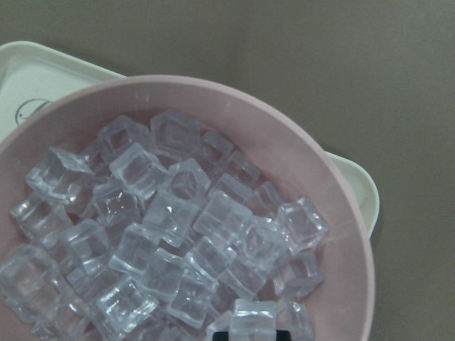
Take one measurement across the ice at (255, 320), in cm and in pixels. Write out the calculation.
Actual size: about 1.8 cm
Edge pixels: (232, 320), (276, 320)
Apparent size = 276 - 232 = 44 px
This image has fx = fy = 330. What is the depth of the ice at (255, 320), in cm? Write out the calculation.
Distance = focal length * actual size / apparent size = 330 * 1.8 / 44 = 13.5 cm
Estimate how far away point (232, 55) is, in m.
0.249
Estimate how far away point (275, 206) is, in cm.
20.7
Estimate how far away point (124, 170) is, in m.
0.187
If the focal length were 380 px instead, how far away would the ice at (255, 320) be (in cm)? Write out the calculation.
Distance = focal length * actual size / apparent size = 380 * 1.8 / 44 = 15.5 cm
